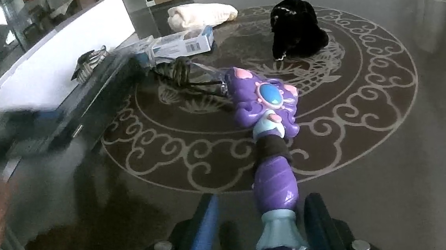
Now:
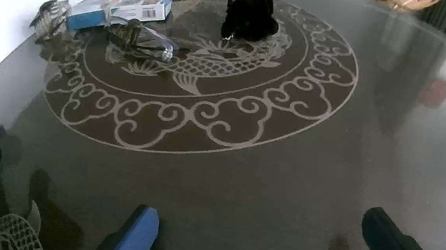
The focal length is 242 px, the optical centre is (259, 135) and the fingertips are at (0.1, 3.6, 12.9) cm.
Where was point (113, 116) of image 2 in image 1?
[183, 161]
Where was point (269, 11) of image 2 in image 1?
[315, 22]
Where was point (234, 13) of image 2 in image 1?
[281, 32]
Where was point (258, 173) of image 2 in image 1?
[346, 197]
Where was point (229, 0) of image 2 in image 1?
[272, 19]
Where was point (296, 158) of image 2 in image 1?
[379, 175]
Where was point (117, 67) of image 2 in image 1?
[174, 107]
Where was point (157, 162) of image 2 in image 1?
[242, 203]
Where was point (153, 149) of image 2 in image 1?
[234, 190]
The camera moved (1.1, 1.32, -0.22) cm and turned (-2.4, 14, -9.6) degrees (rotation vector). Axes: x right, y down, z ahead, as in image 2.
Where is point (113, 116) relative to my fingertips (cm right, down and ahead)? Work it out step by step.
Match in image 1: (183, 161)
Lens distortion: too large to triangulate
Estimated depth ≈ 15.5 cm
Right of the camera ≈ -10.8 cm
Down from the camera ≈ -1.4 cm
Offset = (right, down, depth) - fingertips = (-10.8, -1.4, 15.5) - (0.1, 3.6, 12.9) = (-10.9, -5.0, 2.6) cm
Would the fingertips close on that exact spot? no
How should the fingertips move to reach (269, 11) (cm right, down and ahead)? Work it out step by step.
Match in image 1: (315, 22)
Lens distortion: too large to triangulate
Estimated depth ≈ 22.7 cm
Right of the camera ≈ 1.0 cm
Down from the camera ≈ -13.0 cm
Offset = (right, down, depth) - fingertips = (1.0, -13.0, 22.7) - (0.1, 3.6, 12.9) = (0.9, -16.6, 9.8) cm
Would the fingertips close on that exact spot? no
